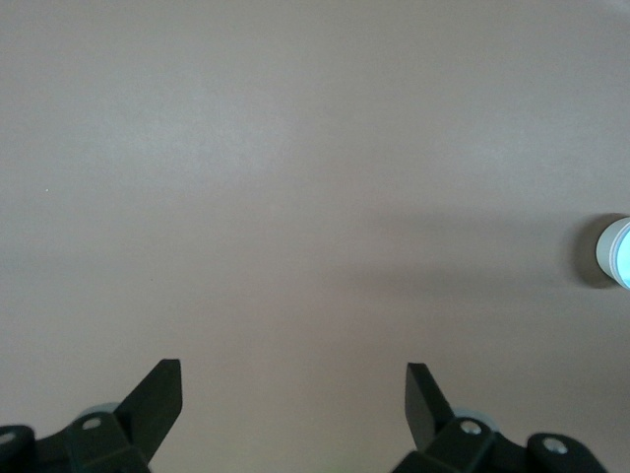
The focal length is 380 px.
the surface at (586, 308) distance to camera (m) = 0.605
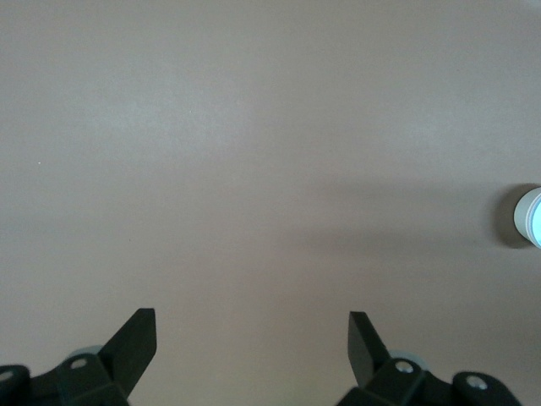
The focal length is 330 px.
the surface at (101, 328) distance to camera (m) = 0.627
